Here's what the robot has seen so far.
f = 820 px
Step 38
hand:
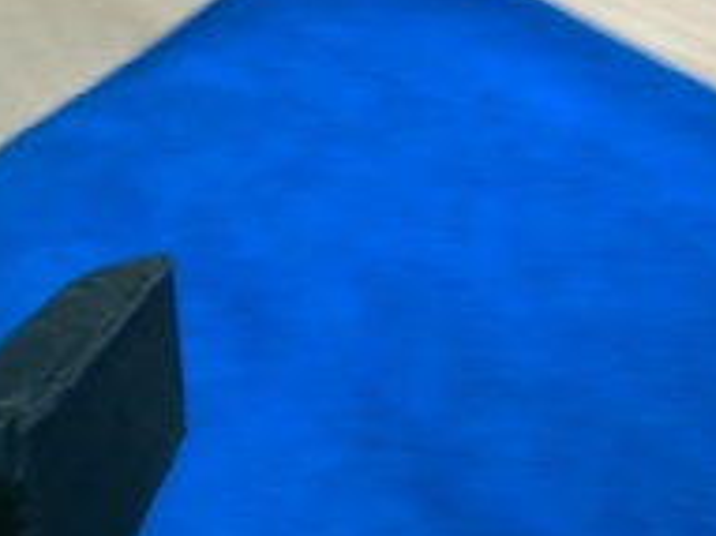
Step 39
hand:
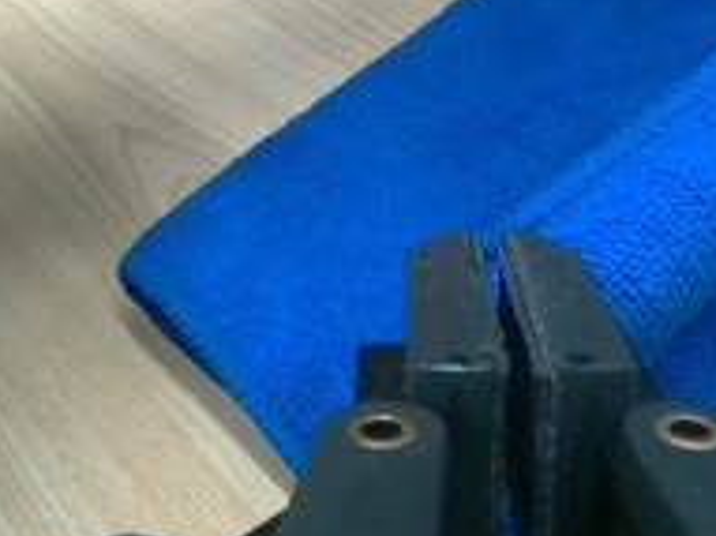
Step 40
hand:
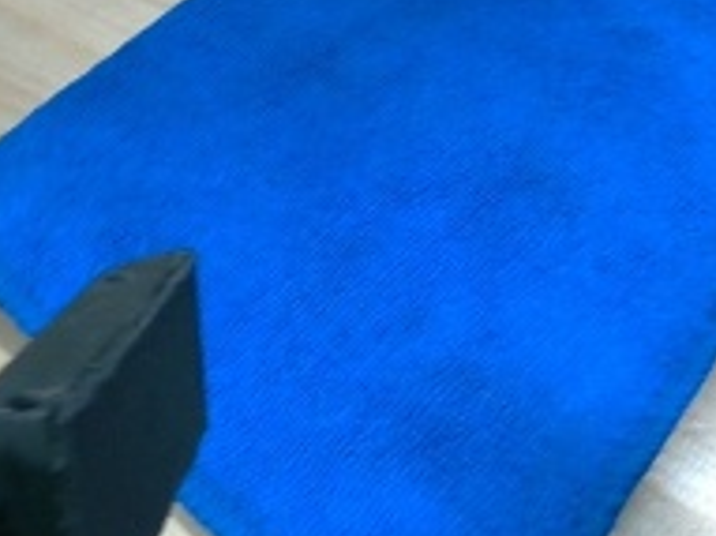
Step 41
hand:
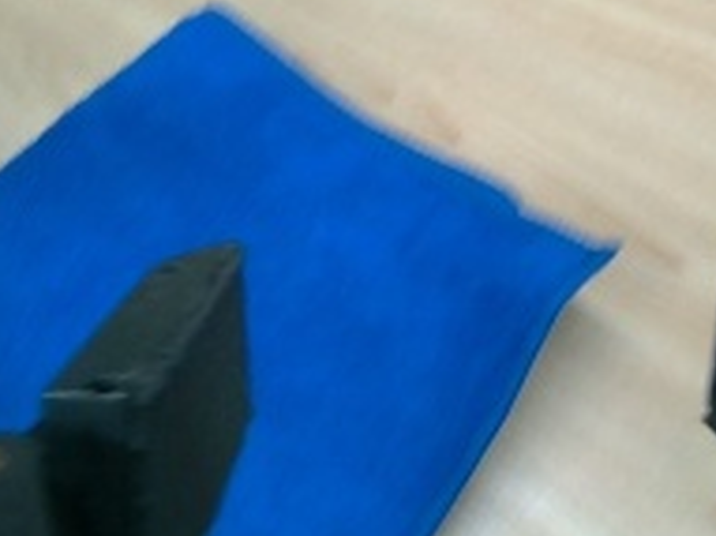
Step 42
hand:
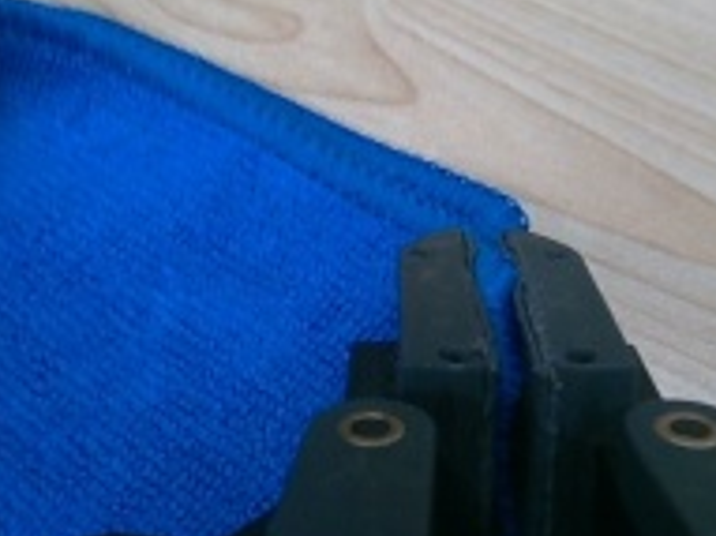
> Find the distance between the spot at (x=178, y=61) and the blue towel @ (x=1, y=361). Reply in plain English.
The distance of the spot at (x=178, y=61) from the blue towel @ (x=1, y=361) is about 0.053 m.
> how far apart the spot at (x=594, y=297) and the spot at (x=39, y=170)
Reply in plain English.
From the spot at (x=594, y=297) to the spot at (x=39, y=170) it is 0.083 m.
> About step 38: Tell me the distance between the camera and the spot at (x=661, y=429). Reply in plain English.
The spot at (x=661, y=429) is at a depth of 0.194 m.
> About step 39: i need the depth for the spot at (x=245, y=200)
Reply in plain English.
Seen from the camera, the spot at (x=245, y=200) lies at a depth of 0.193 m.
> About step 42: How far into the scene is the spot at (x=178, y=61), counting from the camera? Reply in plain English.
The distance from the camera to the spot at (x=178, y=61) is 0.129 m.
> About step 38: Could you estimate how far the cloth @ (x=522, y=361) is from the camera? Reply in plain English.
The camera is separated from the cloth @ (x=522, y=361) by 0.208 m.
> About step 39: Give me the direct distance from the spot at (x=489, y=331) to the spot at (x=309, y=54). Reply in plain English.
The distance from the spot at (x=489, y=331) to the spot at (x=309, y=54) is 0.169 m.
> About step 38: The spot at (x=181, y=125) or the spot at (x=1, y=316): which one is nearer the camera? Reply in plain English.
Weighing the spot at (x=181, y=125) against the spot at (x=1, y=316) for camera distance, the nearer is the spot at (x=1, y=316).
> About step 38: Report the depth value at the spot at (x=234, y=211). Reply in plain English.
The range from the camera to the spot at (x=234, y=211) is 0.242 m.
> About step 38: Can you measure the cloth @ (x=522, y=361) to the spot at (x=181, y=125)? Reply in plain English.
The spot at (x=181, y=125) lies at a distance from the cloth @ (x=522, y=361) of about 0.133 m.
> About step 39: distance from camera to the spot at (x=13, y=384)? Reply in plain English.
The spot at (x=13, y=384) has a depth from the camera of 0.190 m.
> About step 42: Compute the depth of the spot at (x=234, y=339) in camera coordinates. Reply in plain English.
From the lens, the spot at (x=234, y=339) is about 0.102 m away.
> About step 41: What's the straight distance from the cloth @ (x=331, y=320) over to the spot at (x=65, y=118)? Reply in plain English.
Between the cloth @ (x=331, y=320) and the spot at (x=65, y=118), the distance is 0.104 m.
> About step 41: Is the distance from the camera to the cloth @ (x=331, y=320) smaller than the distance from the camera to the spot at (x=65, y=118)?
Yep.
